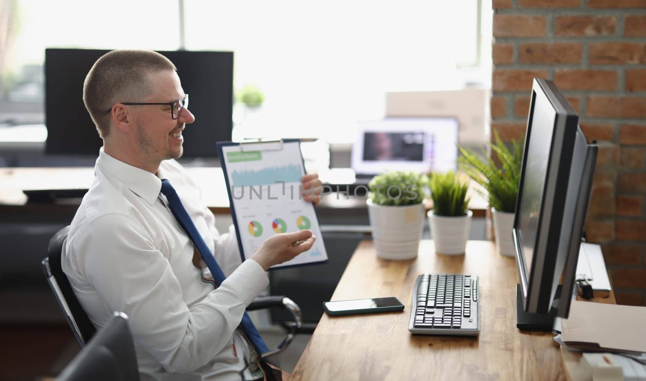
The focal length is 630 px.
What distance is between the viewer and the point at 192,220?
169 cm

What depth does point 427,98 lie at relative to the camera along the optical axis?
3.21 m

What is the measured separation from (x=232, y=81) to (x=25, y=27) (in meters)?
3.16

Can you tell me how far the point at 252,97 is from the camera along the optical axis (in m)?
4.35

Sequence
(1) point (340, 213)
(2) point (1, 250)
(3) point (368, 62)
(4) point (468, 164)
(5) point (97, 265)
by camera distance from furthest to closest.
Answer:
(3) point (368, 62) > (2) point (1, 250) > (1) point (340, 213) > (4) point (468, 164) > (5) point (97, 265)

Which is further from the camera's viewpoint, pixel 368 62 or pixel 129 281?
pixel 368 62

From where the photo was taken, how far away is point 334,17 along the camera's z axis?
14.9 ft

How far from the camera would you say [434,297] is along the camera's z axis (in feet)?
4.83

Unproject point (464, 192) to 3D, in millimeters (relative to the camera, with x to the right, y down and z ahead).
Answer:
(422, 5, 1882)

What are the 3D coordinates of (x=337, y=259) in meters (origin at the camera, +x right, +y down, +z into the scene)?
(0.07, 0.31, 2.89)

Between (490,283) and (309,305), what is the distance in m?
1.32

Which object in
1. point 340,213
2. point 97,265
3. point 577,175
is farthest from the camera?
point 340,213

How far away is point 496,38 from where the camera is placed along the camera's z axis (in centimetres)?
205

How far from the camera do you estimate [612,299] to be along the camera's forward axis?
4.89ft

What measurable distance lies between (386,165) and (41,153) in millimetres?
2388

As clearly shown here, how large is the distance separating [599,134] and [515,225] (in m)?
0.66

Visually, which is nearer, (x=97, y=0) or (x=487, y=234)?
(x=487, y=234)

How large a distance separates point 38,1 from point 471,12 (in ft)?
10.5

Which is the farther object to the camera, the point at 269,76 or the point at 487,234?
the point at 269,76

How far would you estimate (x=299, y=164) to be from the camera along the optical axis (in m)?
1.82

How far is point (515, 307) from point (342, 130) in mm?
3097

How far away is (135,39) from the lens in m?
4.66

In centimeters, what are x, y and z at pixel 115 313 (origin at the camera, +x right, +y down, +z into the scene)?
(-34, 20, 105)
